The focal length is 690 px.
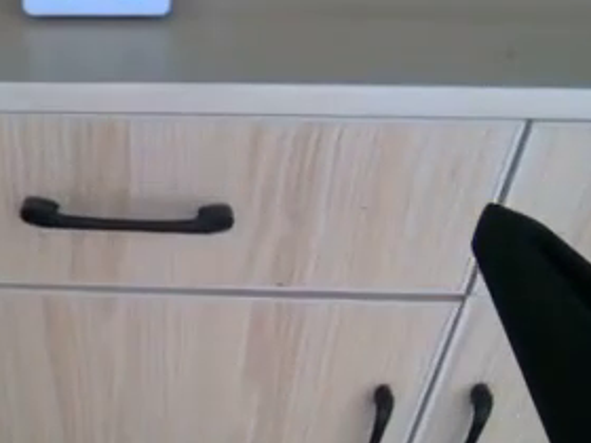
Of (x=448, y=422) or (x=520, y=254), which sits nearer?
(x=520, y=254)

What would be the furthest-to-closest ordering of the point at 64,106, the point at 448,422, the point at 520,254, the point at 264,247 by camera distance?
1. the point at 448,422
2. the point at 264,247
3. the point at 64,106
4. the point at 520,254

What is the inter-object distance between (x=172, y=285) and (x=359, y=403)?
7.44 inches

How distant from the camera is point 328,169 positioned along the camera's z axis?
423 millimetres

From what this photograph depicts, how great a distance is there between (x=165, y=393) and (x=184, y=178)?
7.80 inches

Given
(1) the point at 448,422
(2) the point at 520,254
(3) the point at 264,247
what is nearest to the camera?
(2) the point at 520,254

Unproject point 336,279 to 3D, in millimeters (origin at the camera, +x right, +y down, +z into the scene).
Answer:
(25, 39, 476)

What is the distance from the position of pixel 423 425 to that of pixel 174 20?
36.8cm

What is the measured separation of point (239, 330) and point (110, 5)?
236 millimetres

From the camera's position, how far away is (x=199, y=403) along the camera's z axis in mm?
536

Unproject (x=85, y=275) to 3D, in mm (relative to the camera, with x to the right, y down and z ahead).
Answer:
(-140, 36, 448)

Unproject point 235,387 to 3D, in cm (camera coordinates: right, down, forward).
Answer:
(-4.7, 12.7, 52.8)

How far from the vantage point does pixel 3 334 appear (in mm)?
472

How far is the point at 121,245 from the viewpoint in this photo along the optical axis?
0.437 metres

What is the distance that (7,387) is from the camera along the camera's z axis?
0.504m

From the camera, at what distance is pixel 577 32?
0.486 m

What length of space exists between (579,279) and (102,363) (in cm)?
44.2

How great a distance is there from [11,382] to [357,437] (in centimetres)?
28.3

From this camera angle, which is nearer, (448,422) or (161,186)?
(161,186)

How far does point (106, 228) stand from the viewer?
406mm

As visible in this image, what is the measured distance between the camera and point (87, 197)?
412mm

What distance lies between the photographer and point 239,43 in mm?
425

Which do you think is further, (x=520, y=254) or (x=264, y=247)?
(x=264, y=247)
